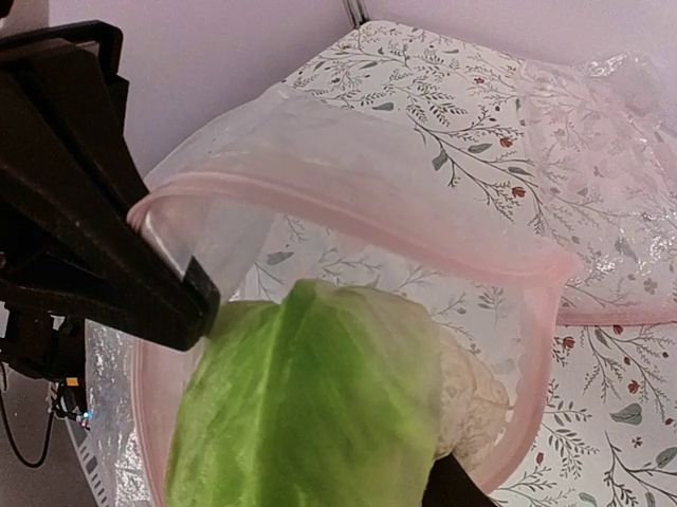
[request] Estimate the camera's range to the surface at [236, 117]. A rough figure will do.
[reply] Roughly 558 millimeters.
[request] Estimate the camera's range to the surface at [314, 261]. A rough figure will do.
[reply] Roughly 376 millimeters.
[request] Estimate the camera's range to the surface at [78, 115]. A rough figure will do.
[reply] Roughly 62 millimeters.
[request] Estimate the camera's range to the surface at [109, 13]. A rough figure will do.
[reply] Roughly 363 millimeters.
